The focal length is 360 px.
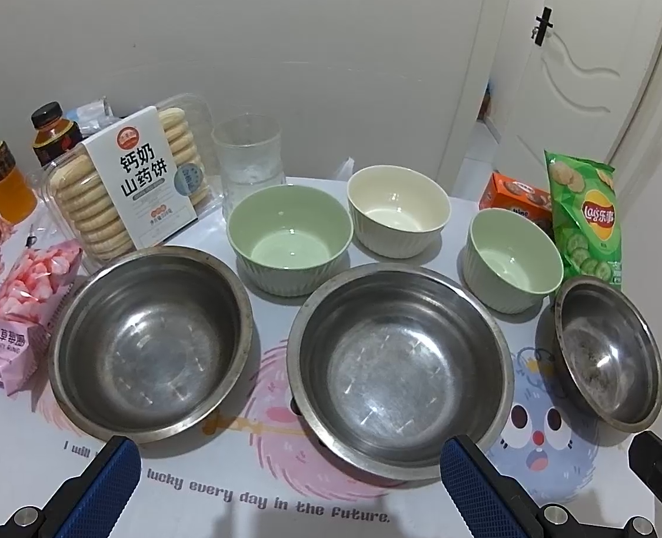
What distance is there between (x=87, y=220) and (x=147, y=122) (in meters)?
0.13

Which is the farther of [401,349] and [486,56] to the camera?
[486,56]

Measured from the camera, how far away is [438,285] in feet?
1.15

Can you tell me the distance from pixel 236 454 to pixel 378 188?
0.35 metres

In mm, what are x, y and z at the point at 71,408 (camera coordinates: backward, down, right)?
(-222, 105, -210)

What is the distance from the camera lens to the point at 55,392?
0.23 m

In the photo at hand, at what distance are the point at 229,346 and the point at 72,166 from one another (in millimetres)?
257

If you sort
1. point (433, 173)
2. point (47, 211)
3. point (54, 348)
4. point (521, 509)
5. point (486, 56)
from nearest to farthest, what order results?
1. point (521, 509)
2. point (54, 348)
3. point (47, 211)
4. point (486, 56)
5. point (433, 173)

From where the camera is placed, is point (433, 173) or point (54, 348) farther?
point (433, 173)

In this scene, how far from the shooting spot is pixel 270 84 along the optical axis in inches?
36.51

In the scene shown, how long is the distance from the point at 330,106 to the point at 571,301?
2.765 feet

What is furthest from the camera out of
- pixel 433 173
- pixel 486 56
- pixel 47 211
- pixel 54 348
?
pixel 433 173

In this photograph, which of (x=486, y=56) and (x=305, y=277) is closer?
(x=305, y=277)

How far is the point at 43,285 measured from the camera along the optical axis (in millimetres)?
274

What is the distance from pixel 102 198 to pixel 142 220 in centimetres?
5.5

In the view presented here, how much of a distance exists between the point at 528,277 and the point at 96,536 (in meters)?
0.50

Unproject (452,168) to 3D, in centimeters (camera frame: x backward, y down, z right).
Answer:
(-113.2, -34.5, 40.5)

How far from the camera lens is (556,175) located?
40.5 centimetres

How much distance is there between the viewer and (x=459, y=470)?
0.09 metres

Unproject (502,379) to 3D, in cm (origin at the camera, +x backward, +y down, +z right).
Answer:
(-28.9, 9.2, 15.7)

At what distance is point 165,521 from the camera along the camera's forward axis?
218mm

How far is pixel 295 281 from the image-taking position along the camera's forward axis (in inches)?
13.25

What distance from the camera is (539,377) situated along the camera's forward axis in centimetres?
33.9
